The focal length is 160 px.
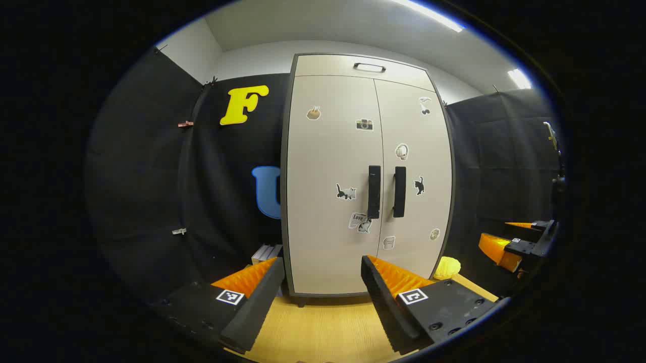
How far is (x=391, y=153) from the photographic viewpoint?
16.35 inches

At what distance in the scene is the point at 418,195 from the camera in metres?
0.41

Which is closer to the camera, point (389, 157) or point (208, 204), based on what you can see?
point (389, 157)

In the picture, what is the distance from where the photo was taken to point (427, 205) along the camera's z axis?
1.359 ft

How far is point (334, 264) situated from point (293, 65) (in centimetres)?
76.4

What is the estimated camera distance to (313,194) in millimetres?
420

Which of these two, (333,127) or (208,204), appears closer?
(333,127)

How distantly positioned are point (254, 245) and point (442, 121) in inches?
45.56

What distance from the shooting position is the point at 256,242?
845 millimetres

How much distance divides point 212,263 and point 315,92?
1232mm

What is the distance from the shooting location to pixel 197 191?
29.95 inches

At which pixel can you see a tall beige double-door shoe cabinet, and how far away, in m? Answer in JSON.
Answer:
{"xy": [333, 151], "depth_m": 0.417}

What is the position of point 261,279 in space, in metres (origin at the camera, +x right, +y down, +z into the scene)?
(-0.047, 0.084, 0.097)

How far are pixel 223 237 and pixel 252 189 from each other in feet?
1.34

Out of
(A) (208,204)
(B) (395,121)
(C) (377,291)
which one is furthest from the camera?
(A) (208,204)

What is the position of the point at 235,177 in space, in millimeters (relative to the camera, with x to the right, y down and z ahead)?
(-485, -40, 817)

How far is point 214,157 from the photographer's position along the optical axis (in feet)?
2.56

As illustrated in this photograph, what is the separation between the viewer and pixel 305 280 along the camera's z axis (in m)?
0.43
